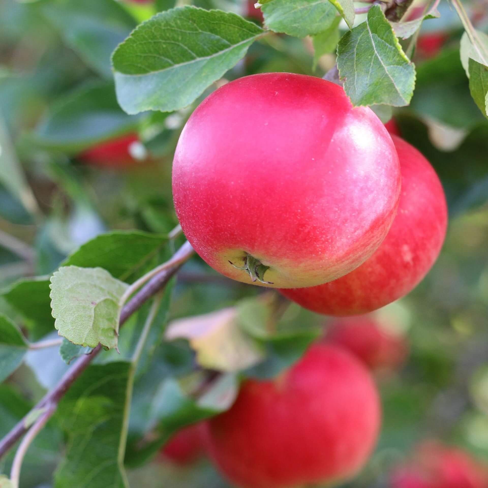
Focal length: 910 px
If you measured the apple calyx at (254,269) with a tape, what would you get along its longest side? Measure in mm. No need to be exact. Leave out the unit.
15
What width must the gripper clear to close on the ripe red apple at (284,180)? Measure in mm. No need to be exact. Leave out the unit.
67
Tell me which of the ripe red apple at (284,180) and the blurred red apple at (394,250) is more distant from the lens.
blurred red apple
